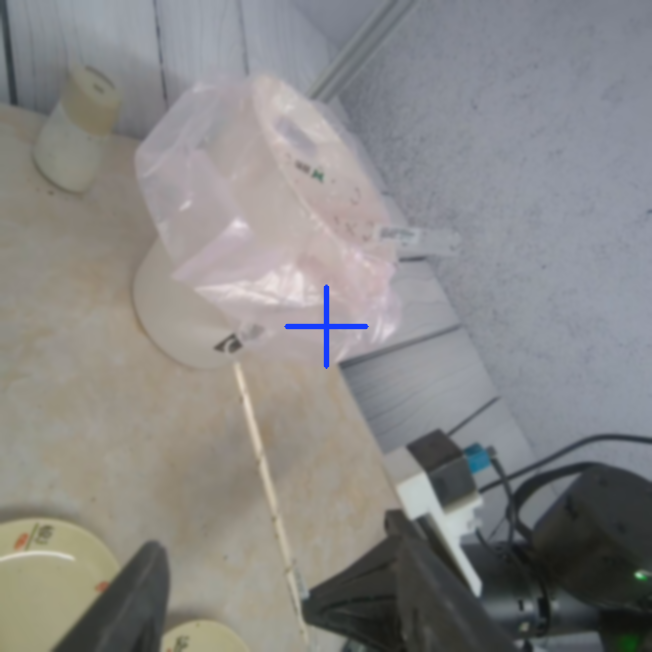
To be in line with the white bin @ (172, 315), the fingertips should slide 10 centimetres to the left.
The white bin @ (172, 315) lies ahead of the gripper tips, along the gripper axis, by 29 centimetres.
